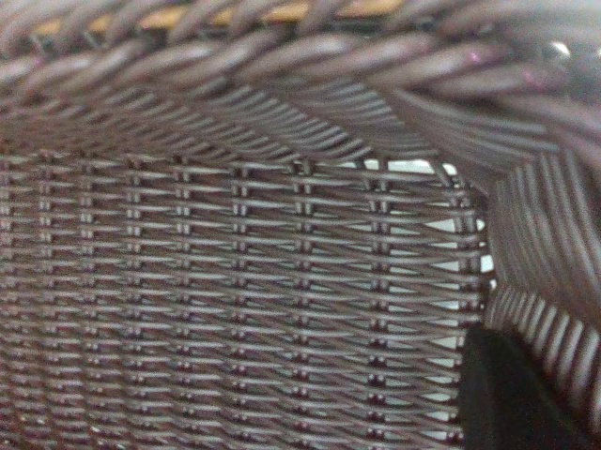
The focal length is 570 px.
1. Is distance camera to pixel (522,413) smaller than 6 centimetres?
No.
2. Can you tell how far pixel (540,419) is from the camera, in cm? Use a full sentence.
Pixel (540,419) has a depth from the camera of 9.0 centimetres.
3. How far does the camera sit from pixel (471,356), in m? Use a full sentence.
The z-distance from the camera to pixel (471,356) is 0.114 metres.
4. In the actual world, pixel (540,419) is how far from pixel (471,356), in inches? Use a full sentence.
The real-world distance between pixel (540,419) and pixel (471,356) is approximately 1.0 inches.
